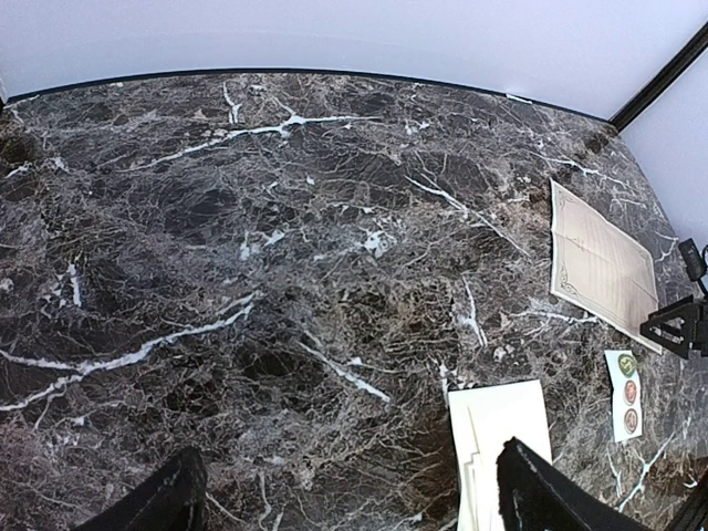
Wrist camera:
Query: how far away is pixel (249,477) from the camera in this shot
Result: 0.236 meters
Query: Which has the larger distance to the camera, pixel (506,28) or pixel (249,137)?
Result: pixel (506,28)
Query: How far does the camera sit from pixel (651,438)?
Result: 0.347 meters
